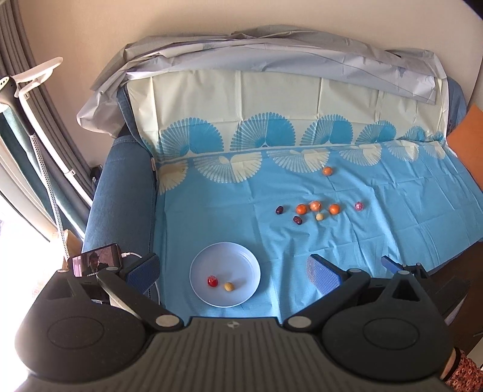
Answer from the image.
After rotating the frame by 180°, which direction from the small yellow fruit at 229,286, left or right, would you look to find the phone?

right

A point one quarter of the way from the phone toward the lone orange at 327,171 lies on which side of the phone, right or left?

right

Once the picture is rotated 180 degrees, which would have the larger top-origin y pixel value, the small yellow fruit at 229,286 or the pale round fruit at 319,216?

the pale round fruit

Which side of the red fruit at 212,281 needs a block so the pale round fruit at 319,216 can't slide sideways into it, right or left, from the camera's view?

right

